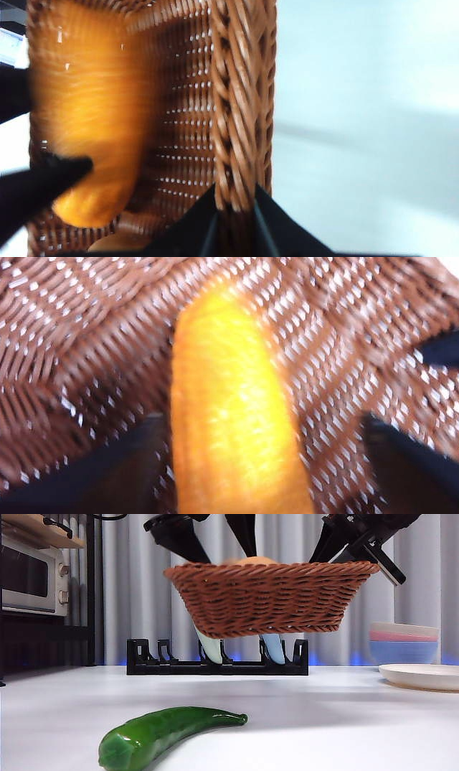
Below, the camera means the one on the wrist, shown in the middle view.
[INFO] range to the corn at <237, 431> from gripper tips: 10 millimetres
